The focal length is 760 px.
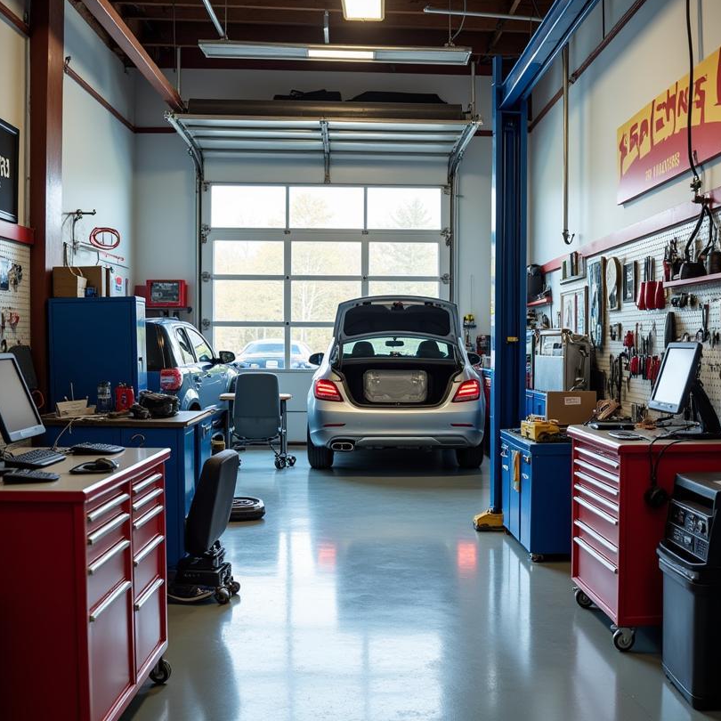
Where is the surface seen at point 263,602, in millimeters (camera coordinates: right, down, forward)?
(-479, 1198, 3722)

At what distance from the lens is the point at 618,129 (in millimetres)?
5889

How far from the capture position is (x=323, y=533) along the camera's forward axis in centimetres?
504

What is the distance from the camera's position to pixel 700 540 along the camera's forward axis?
268 centimetres

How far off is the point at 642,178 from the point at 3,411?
171 inches

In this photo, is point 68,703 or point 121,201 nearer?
point 68,703

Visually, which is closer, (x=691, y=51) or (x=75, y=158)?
(x=691, y=51)

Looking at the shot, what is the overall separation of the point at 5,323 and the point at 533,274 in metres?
5.31

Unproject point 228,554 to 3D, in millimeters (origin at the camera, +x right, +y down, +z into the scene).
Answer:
(-802, 1181, 4570)

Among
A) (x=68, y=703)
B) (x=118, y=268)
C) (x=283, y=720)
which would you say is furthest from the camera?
(x=118, y=268)

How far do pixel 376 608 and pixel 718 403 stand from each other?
2.00 meters

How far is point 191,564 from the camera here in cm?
379

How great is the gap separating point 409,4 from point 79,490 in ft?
24.7

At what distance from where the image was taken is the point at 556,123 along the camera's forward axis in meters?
8.01

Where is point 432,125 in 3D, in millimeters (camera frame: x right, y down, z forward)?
(821, -2692, 8822)

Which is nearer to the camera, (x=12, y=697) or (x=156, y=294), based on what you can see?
(x=12, y=697)

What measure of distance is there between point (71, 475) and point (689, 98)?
381 cm

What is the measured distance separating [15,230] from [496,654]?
12.3 feet

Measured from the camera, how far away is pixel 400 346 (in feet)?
24.8

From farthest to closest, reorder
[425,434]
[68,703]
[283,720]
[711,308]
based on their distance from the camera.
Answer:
[425,434] → [711,308] → [283,720] → [68,703]

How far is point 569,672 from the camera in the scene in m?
2.90

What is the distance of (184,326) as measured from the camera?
23.2ft

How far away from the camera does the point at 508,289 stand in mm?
5337
